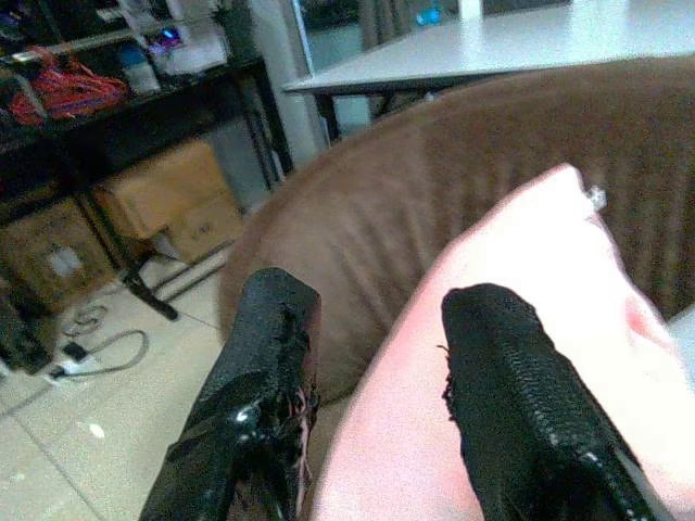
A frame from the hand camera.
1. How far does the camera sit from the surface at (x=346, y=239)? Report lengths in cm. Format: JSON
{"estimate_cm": 57.0}
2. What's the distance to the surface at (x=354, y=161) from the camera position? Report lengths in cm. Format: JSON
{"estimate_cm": 58.1}
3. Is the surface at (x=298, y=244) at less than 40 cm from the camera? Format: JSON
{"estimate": false}
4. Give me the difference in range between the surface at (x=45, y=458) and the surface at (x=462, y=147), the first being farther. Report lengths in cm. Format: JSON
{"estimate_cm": 60.1}
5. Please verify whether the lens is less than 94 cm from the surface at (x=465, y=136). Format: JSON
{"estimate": true}
